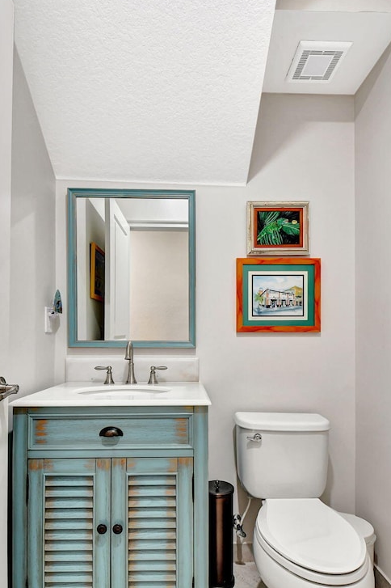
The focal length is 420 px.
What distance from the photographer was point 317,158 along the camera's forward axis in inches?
85.2

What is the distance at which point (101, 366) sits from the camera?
6.60 feet

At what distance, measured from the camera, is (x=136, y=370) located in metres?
2.03

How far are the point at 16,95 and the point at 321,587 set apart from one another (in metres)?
1.90

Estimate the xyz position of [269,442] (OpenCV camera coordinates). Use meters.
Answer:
(0.32, 0.63, 1.77)

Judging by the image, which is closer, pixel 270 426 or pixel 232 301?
pixel 270 426

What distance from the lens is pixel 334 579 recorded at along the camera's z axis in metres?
1.13

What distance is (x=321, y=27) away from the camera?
69.3 inches

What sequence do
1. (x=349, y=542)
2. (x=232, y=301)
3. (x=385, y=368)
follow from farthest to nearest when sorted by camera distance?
1. (x=232, y=301)
2. (x=385, y=368)
3. (x=349, y=542)

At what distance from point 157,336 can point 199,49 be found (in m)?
1.18

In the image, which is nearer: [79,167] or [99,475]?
[99,475]

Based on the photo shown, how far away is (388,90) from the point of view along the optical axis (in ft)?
5.97

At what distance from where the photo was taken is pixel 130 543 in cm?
136

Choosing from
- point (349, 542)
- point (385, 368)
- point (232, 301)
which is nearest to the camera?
point (349, 542)

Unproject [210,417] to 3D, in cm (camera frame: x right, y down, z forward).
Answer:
(7, 61, 203)

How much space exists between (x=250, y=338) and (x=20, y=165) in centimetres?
125

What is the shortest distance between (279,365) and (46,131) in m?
1.50

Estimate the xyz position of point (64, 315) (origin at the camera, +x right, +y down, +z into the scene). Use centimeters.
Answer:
(-64, 11, 205)

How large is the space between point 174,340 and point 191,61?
1160 millimetres

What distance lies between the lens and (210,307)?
2085 millimetres

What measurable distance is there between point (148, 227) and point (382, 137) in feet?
3.62

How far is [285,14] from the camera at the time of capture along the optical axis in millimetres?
1684
